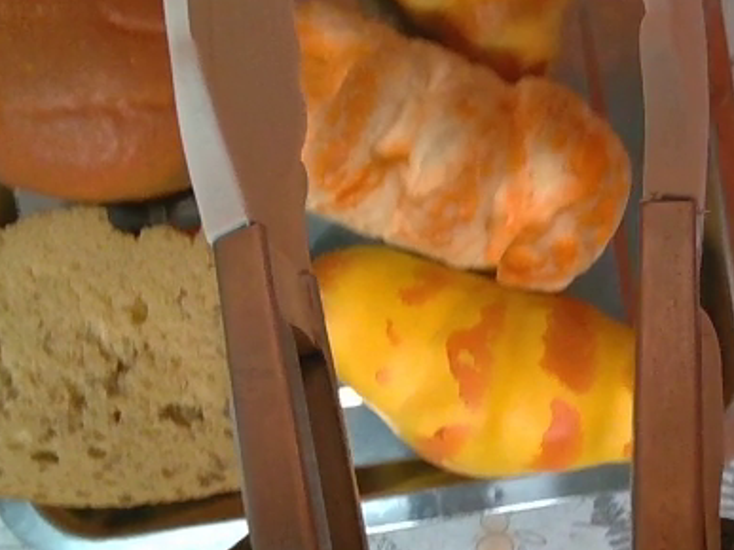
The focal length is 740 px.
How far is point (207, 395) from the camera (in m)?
0.223
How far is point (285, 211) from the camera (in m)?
0.097
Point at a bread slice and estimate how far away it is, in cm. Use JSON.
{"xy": [73, 389], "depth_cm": 21.9}
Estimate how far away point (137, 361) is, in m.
0.221
